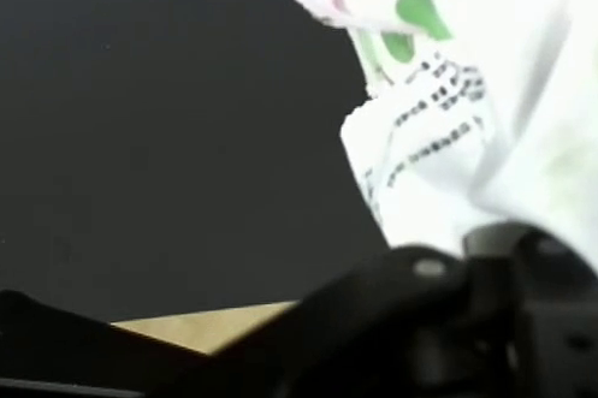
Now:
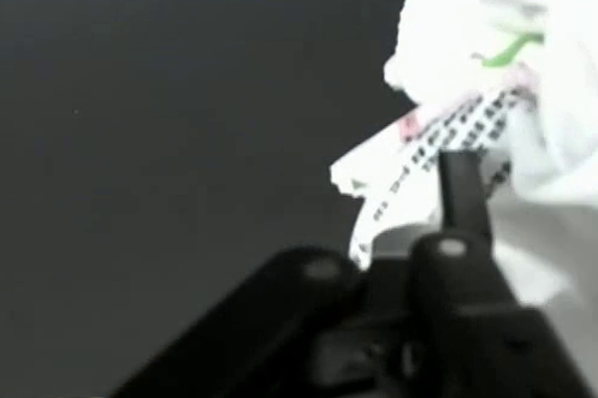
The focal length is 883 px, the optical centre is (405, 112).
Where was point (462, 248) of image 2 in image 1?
on the gripper
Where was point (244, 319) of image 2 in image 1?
on the gripper
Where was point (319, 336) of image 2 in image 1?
on the gripper
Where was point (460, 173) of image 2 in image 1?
moved
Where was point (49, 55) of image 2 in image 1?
out of view
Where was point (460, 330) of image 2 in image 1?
on the gripper
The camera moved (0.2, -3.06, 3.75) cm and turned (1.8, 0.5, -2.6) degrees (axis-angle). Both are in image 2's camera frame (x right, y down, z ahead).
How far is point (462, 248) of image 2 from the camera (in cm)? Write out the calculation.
In image 1: it moves with the camera, so can't triangulate
Estimated depth ~ 12.6 cm
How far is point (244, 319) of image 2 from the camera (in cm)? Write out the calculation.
In image 1: it moves with the camera, so can't triangulate
Estimated depth ~ 10.9 cm
